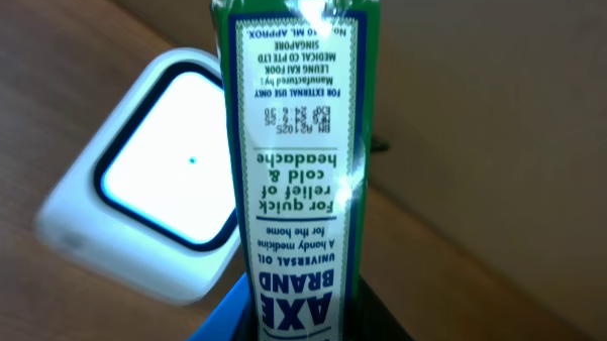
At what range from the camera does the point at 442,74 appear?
207 millimetres

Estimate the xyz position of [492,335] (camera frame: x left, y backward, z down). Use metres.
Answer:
(-0.211, -0.364, 0.185)

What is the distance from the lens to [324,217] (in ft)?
0.218

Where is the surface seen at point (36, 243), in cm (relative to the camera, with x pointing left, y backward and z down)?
(15.1, -18.4, 4.1)

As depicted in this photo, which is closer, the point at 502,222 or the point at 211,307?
the point at 211,307

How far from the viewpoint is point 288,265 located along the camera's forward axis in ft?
0.222

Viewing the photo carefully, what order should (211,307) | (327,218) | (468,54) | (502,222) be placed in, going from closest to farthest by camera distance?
(327,218) < (468,54) < (211,307) < (502,222)

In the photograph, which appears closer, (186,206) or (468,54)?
(186,206)

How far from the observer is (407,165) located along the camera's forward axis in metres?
0.293

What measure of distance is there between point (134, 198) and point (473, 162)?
0.797 ft

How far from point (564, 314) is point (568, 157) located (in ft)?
1.044

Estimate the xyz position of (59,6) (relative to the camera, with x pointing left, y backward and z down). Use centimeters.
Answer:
(16.9, -22.4, -11.4)

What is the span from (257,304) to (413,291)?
11.41 inches

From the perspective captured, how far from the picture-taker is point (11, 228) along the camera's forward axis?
0.180 meters

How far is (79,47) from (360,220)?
24.6cm

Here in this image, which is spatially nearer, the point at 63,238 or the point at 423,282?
the point at 63,238

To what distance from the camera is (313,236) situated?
0.219 feet

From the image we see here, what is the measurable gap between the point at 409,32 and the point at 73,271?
0.793ft

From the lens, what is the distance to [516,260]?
360 millimetres

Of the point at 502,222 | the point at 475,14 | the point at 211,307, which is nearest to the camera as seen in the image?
the point at 475,14

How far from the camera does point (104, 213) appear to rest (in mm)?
151

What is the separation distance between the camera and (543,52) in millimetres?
175

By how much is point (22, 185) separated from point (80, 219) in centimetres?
7.5
